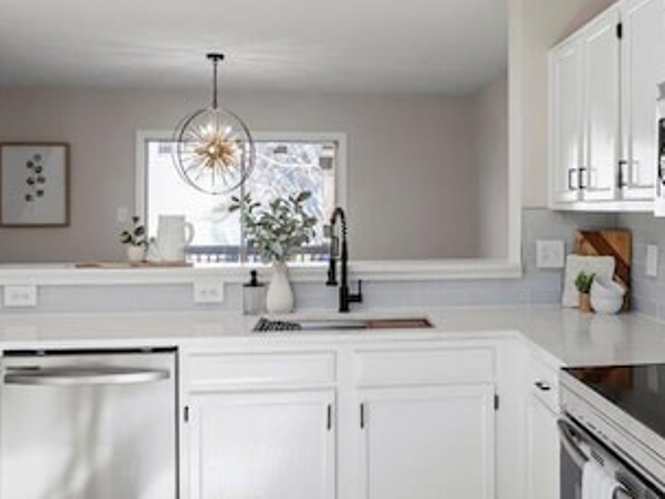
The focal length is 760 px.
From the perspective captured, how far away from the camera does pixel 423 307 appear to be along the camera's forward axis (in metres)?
3.38

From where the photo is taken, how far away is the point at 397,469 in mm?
2856

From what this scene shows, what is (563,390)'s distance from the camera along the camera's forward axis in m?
2.14

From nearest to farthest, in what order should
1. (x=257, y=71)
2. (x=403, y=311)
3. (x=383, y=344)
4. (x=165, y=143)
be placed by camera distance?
(x=383, y=344) → (x=403, y=311) → (x=257, y=71) → (x=165, y=143)

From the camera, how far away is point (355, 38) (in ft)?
15.7

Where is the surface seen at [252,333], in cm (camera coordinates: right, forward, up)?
(-28, 288, -30)

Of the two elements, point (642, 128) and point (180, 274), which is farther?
point (180, 274)

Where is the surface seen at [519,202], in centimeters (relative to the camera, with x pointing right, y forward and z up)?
(86, 342, 22)

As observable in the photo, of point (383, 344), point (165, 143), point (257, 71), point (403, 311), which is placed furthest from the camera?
point (165, 143)

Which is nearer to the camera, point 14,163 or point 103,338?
point 103,338

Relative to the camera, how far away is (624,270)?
10.6 ft

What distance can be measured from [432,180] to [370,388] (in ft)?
15.1

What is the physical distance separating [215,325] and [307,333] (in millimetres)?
421

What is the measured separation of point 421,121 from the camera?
718 cm

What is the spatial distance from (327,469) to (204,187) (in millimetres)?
4608

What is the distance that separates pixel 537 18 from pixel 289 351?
1889 mm

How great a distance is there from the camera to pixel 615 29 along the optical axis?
8.46 feet

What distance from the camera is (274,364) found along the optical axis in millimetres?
2831

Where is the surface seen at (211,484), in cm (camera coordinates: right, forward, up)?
(-42, 285, -83)

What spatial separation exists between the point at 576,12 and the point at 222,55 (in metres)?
2.82

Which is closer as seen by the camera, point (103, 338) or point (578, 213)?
point (103, 338)

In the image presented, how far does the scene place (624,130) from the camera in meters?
2.53

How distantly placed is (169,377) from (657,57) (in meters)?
1.97
